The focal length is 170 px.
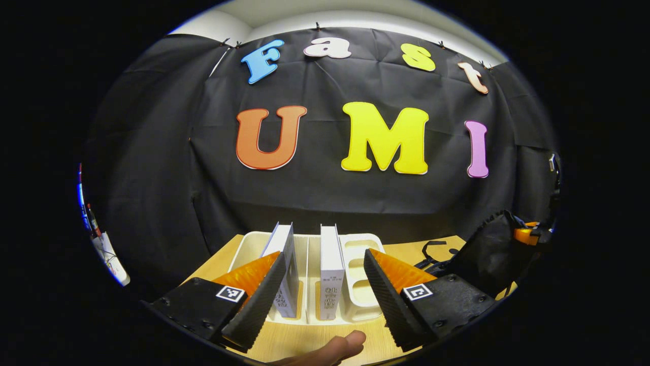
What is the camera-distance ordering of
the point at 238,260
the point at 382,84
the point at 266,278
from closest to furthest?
the point at 266,278 < the point at 238,260 < the point at 382,84

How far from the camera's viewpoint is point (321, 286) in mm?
192

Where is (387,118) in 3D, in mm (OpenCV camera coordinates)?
(235, -283, 517)

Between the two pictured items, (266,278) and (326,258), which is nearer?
(266,278)

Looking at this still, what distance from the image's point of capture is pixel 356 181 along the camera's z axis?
0.56m

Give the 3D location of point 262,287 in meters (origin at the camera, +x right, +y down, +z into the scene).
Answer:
(-0.041, 0.076, 0.079)

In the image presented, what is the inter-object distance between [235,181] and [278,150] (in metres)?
0.23

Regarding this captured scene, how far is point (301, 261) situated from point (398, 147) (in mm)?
530

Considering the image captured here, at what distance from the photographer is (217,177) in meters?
0.57

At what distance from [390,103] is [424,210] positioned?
1.606ft

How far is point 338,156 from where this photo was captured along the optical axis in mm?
561

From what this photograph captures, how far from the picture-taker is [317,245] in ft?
1.21

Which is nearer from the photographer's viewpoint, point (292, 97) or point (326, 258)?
point (326, 258)

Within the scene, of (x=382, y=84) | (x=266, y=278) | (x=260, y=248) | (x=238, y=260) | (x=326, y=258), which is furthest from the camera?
(x=382, y=84)

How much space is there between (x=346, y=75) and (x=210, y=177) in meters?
0.76

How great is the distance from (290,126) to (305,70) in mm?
320

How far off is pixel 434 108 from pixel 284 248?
769 mm

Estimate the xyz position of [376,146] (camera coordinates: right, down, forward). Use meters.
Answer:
(0.186, -0.157, 0.537)

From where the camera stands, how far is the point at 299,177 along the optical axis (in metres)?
0.57

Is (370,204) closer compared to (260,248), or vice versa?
(260,248)

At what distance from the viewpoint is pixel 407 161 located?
0.54 metres

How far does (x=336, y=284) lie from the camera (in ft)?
0.63

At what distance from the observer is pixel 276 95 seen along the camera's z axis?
1.774 ft
